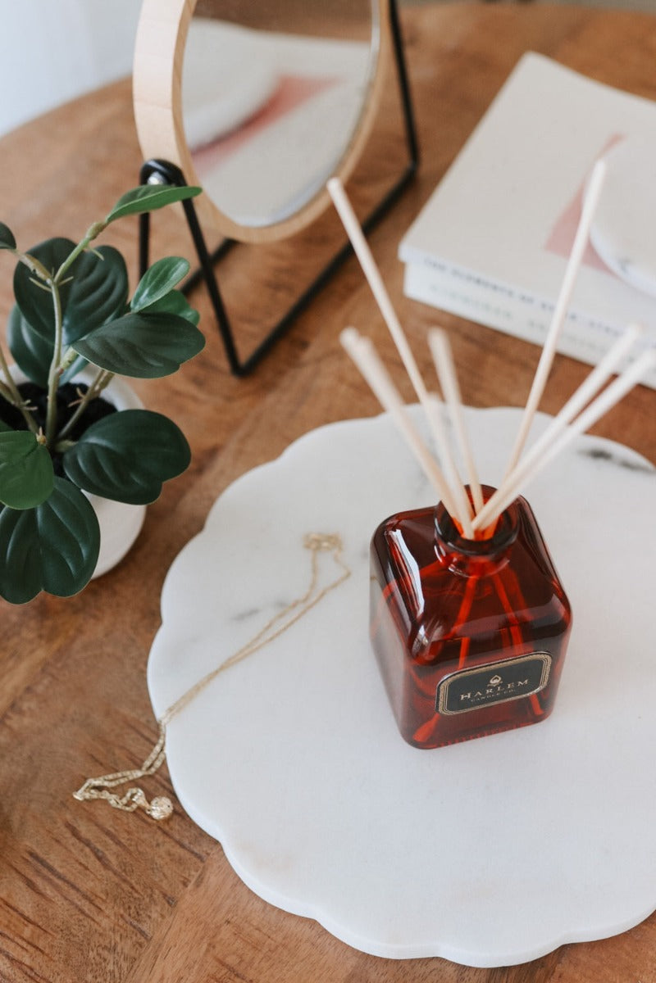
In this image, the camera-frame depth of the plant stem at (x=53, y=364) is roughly 62.0 cm.
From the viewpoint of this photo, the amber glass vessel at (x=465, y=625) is 57.6 cm away.
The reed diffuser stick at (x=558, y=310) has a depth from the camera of 53.1 cm.
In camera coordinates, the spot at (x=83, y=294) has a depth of 64.4 cm.
